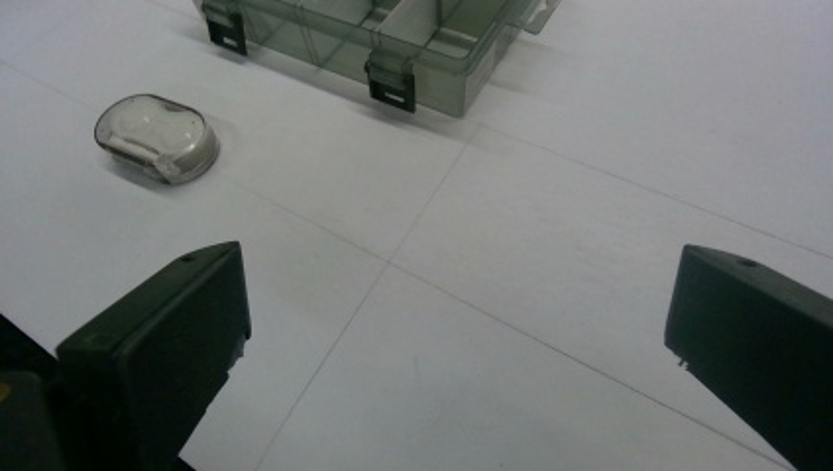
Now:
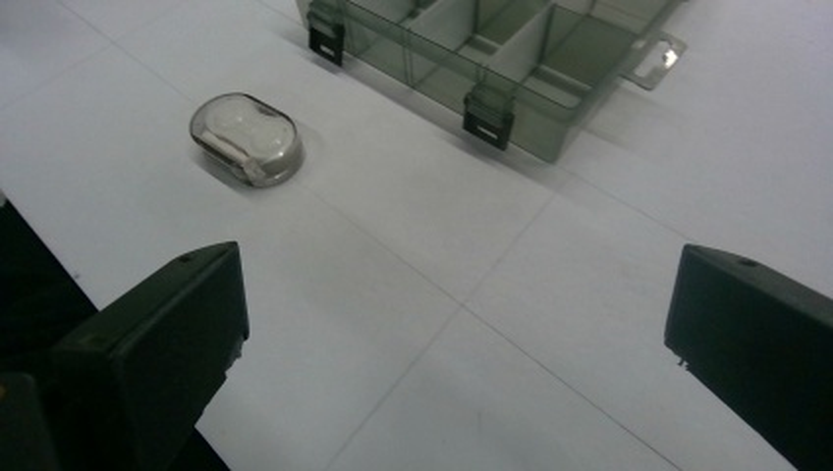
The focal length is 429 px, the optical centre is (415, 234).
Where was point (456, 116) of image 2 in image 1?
[364, 87]
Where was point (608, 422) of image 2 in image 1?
[535, 344]
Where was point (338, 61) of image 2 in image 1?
[243, 51]
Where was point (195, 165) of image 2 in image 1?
[106, 172]
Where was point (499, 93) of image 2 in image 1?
[396, 55]
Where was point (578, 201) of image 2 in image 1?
[489, 149]
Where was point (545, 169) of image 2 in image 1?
[454, 125]
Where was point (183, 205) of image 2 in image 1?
[101, 213]
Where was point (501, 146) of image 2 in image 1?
[410, 108]
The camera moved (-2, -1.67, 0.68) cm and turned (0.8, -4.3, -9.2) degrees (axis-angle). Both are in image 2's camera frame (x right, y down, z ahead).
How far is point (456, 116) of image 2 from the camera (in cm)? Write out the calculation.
Match in image 1: (364, 87)
Lens distortion: small
With the camera's turn undone = (364, 87) rotated by (-0.8, 4.3, 9.2) degrees = (420, 91)
Parallax in x = 420 − 456 = -36 px
Pixels from centre = 420 − 415 = 5 px
Depth = (focal length × move right − pixels from centre × move ahead) / parallax = (429 × (-2) − 5 × 0.68) / (-36) = (-858 − 3.4) / (-36) = -861.4 / (-36) = 23.9 cm
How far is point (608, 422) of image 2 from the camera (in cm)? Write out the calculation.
Match in image 1: (535, 344)
Lens distortion: small
With the camera's turn undone = (535, 344) rotated by (-0.8, 4.3, 9.2) degrees = (551, 374)
Parallax in x = 551 − 608 = -57 px
Pixels from centre = 551 − 415 = 136 px
Depth = (focal length × move right − pixels from centre × move ahead) / parallax = (429 × (-2) − 136 × 0.68) / (-57) = (-858 − 92.48) / (-57) = -950.48 / (-57) = 16.7 cm
